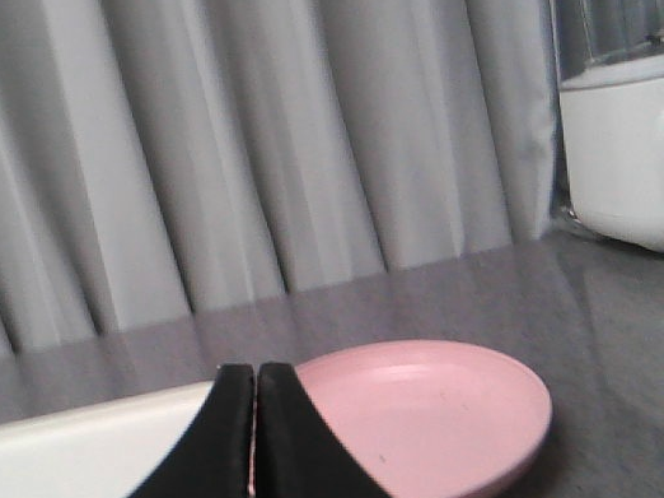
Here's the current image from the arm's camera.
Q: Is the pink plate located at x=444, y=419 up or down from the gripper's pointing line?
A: down
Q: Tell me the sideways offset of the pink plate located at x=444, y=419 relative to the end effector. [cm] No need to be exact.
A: 12 centimeters right
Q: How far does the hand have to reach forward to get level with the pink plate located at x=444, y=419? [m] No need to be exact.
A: ~0.24 meters
